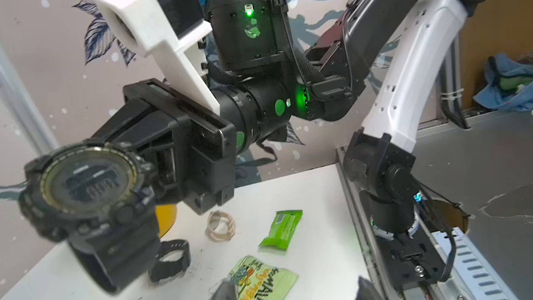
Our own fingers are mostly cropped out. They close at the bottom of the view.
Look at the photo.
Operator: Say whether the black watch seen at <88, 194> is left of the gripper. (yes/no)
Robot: yes
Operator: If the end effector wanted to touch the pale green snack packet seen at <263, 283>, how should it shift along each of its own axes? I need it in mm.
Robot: left by 42mm, down by 269mm, forward by 199mm
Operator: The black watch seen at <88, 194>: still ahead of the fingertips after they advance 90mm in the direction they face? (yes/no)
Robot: no
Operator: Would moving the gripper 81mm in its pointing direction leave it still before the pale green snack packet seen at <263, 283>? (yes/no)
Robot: yes
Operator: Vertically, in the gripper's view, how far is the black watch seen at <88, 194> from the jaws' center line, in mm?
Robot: up by 6mm
